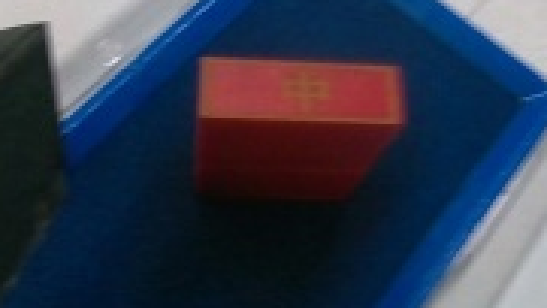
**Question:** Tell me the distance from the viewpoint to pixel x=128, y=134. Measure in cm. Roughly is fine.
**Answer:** 14 cm, roughly.

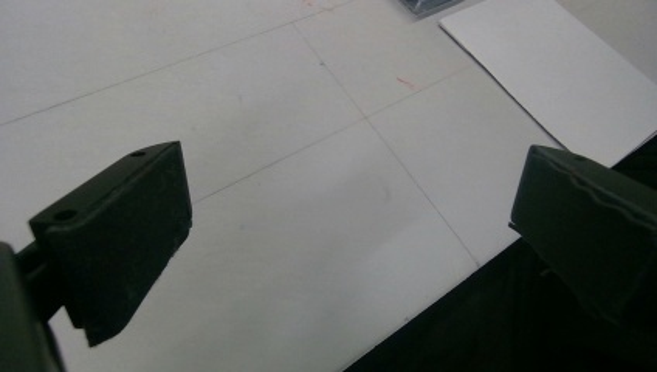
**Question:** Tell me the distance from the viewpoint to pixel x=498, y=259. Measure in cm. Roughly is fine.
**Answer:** 18 cm, roughly.

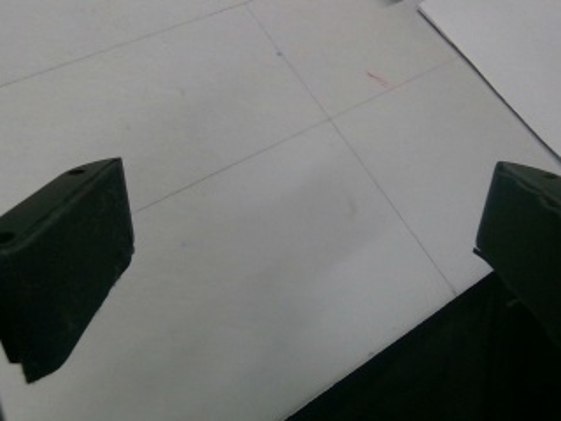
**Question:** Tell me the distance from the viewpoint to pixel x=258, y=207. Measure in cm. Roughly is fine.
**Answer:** 18 cm, roughly.

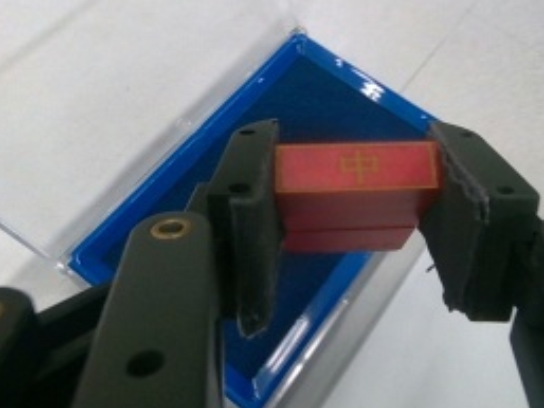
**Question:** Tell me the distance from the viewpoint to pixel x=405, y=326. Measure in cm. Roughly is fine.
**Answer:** 16 cm, roughly.

